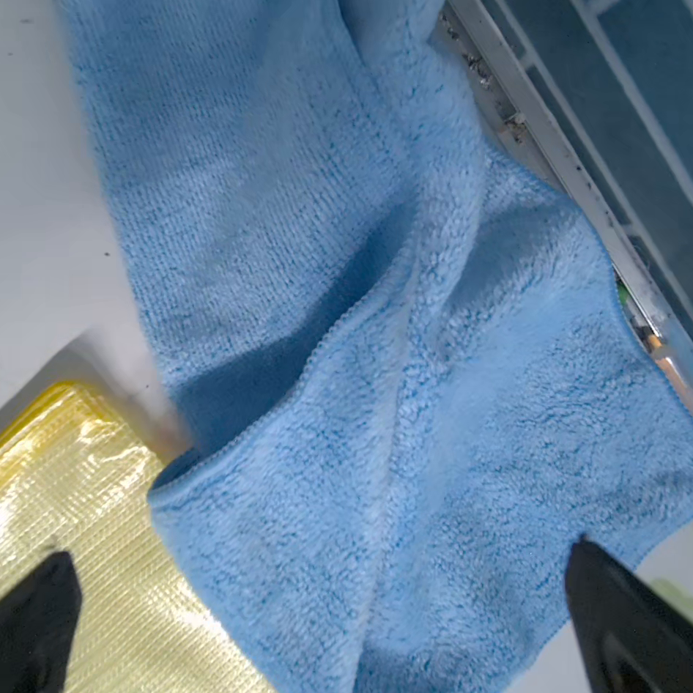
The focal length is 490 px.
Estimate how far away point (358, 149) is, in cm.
18.0
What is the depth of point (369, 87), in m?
0.177
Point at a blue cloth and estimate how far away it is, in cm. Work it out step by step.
Position in the image: (432, 414)
Endpoints: (168, 386), (568, 199)
Size in pixels = √((568 - 168)² + (386 - 199)²) = 442 px
Real size ≈ 17.4 cm
Distance from the camera = focal length × real size / size in pixels = 490 × 17.4 / 442 = 19.3 cm
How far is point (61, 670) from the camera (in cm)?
8.8
